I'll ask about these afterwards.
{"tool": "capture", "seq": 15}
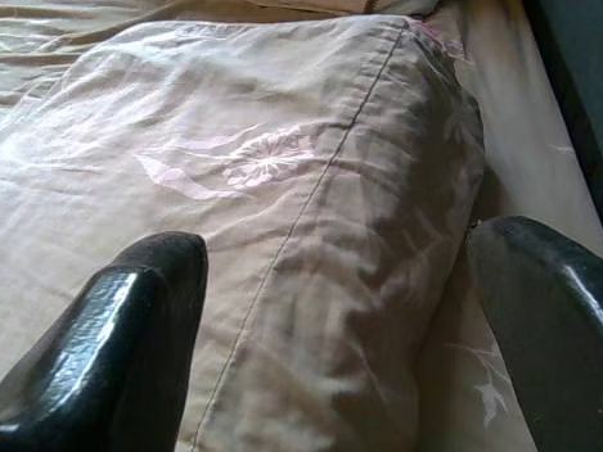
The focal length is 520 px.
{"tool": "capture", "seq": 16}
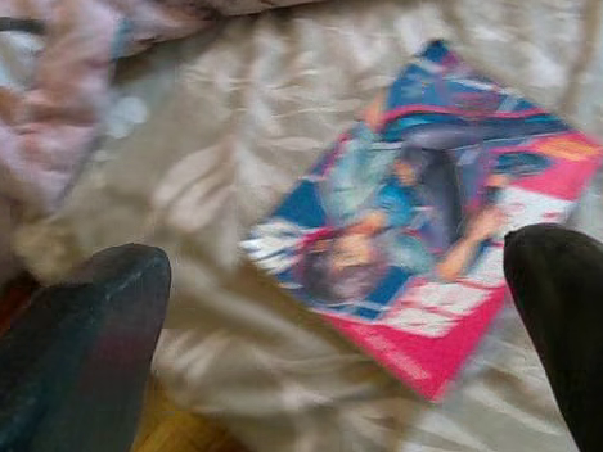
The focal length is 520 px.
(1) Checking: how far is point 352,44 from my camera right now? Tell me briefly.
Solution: Around 35.4 cm.
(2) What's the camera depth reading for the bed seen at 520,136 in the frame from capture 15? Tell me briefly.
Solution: 51.0 cm or so.
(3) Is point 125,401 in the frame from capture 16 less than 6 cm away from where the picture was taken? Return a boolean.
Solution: false
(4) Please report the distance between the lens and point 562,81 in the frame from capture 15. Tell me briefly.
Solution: Maybe 53.1 cm.
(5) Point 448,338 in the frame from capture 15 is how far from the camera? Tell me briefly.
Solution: That's 36.9 cm.
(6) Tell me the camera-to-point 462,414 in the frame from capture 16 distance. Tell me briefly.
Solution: Looks like 26.3 cm.
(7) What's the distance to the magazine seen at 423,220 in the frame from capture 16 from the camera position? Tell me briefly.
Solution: The depth is 28.9 cm.
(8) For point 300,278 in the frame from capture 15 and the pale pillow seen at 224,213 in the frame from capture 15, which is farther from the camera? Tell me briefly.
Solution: Probably the pale pillow seen at 224,213 in the frame from capture 15.
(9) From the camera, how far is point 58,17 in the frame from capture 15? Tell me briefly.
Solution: The camera is 76.1 cm from point 58,17 in the frame from capture 15.
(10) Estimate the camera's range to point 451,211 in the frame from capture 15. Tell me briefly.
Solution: Depth: 38.7 cm.
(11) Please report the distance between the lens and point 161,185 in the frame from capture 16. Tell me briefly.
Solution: Depth: 34.2 cm.
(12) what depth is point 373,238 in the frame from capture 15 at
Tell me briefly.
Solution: About 30.3 cm from the camera.
